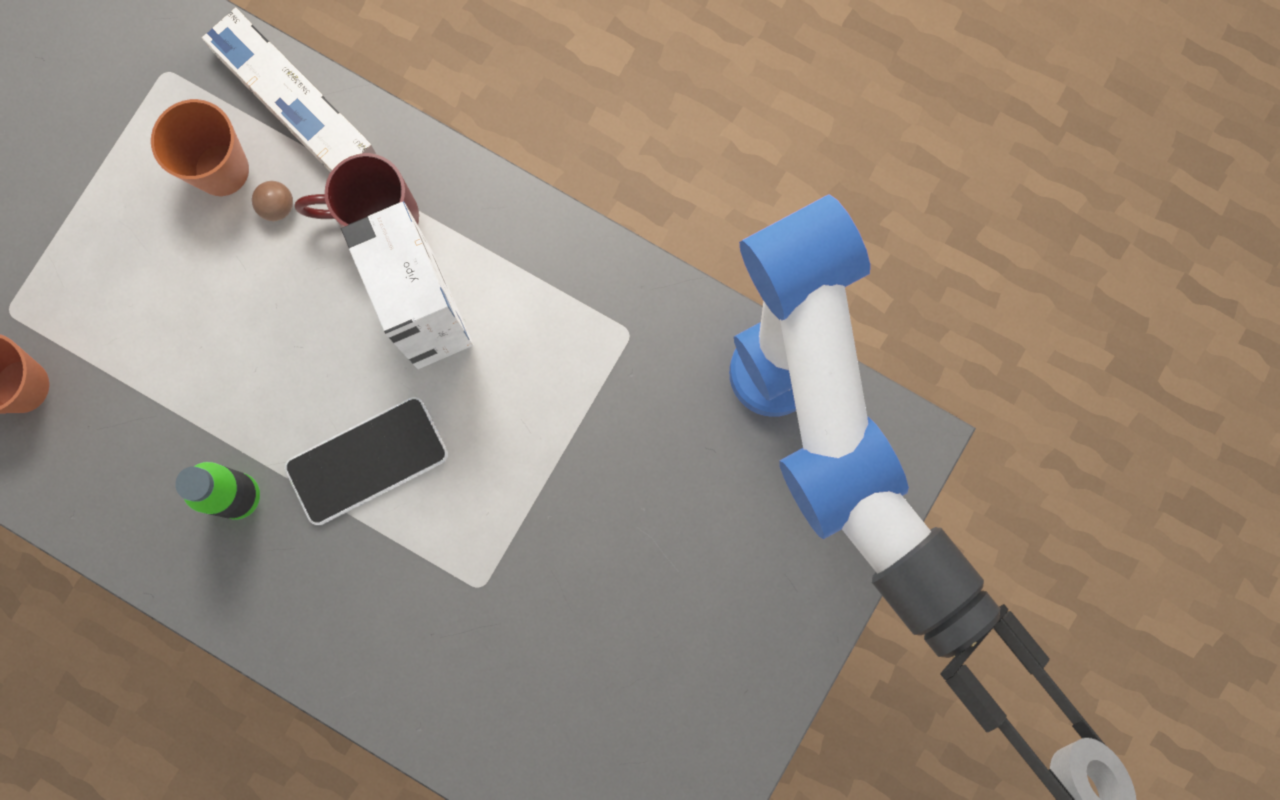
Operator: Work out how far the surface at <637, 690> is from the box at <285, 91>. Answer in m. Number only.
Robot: 0.68
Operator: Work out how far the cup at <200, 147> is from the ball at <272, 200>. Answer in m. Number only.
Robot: 0.10
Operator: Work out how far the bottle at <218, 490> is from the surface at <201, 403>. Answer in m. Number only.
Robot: 0.15
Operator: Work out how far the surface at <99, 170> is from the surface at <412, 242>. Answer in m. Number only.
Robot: 0.41
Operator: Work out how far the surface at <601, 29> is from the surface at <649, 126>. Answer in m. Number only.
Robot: 0.17
